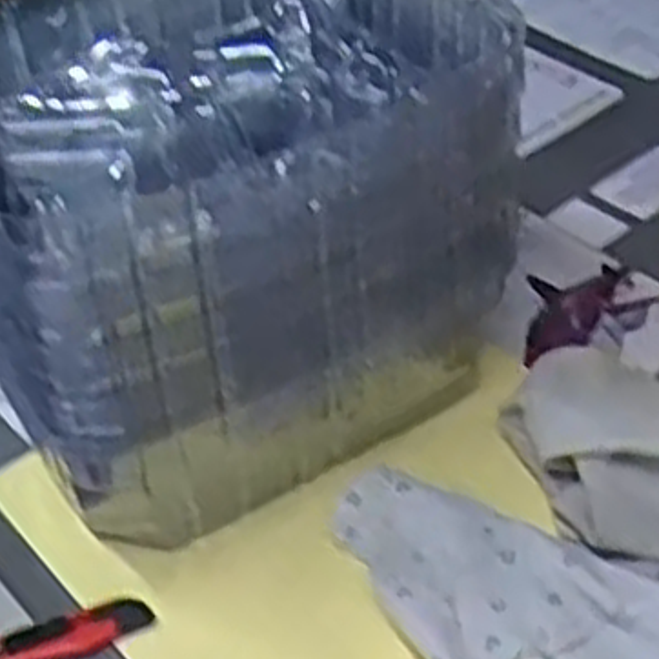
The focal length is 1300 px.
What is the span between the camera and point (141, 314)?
43.1 cm

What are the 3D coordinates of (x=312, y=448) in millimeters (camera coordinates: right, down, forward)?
(-7, 46, 508)

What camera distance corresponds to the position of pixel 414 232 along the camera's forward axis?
47.6 cm

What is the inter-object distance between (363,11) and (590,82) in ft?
0.772

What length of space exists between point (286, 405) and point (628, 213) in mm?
245

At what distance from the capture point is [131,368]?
1.445 feet

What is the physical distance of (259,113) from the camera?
1.689 feet

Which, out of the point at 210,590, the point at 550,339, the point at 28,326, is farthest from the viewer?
the point at 550,339

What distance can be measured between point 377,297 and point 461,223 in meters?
0.044

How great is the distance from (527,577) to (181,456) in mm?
130

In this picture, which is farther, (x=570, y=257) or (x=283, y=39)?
(x=570, y=257)

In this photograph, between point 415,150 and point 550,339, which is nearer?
point 415,150

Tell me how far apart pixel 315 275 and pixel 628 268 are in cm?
21.5

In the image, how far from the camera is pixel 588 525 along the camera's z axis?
47.7cm

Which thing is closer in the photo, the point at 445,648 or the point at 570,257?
the point at 445,648

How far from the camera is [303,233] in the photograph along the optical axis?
0.443 m

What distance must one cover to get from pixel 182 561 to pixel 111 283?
127 millimetres

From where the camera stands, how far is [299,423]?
1.616ft

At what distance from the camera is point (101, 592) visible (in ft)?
1.615

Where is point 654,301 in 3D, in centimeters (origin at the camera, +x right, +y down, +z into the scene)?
(14.8, -1.3, 58.9)

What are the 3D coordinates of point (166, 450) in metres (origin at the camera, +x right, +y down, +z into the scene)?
(-0.058, 0.043, 0.471)

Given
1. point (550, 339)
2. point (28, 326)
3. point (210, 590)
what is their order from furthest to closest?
point (550, 339), point (210, 590), point (28, 326)

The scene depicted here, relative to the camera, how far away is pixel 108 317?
0.429m
